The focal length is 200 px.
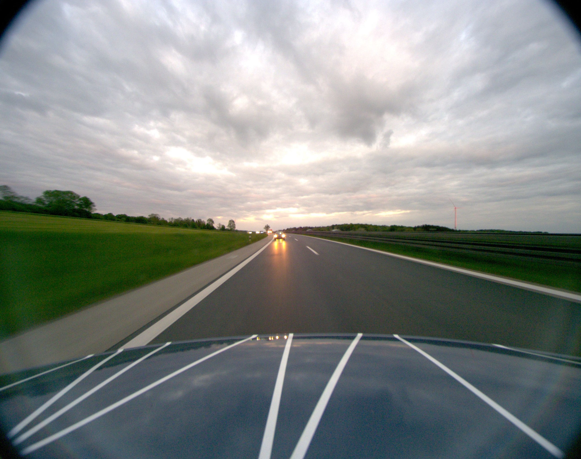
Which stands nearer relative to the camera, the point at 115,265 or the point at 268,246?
the point at 115,265

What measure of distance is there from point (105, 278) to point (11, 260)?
3.13 metres

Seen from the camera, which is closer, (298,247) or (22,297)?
(22,297)

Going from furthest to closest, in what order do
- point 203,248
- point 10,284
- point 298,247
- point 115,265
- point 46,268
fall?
point 298,247, point 203,248, point 115,265, point 46,268, point 10,284

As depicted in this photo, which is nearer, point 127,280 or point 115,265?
point 127,280

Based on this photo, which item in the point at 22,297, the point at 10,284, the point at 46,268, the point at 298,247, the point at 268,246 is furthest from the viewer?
the point at 268,246

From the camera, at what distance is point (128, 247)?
11.3 meters

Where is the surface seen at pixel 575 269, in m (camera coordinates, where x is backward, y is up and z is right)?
(-4.65, -0.86, 6.48)

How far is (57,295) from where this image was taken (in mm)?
4788

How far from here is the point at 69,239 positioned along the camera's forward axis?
956cm

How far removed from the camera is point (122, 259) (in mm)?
9053

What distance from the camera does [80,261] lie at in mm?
7799

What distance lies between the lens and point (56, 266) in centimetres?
685

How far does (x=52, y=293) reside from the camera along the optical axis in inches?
210

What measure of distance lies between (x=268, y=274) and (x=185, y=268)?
399 centimetres

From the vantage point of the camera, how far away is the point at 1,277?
542 centimetres

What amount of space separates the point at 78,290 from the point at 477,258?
11.9 meters

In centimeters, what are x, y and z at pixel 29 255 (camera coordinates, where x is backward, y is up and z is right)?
(-723, -83, -928)

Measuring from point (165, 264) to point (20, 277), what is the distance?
355 cm

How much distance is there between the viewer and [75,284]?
5493mm

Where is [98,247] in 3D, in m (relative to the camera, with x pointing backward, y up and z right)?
(-9.84, -0.75, -9.31)

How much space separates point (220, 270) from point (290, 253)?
21.1 feet

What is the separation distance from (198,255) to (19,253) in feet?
20.7
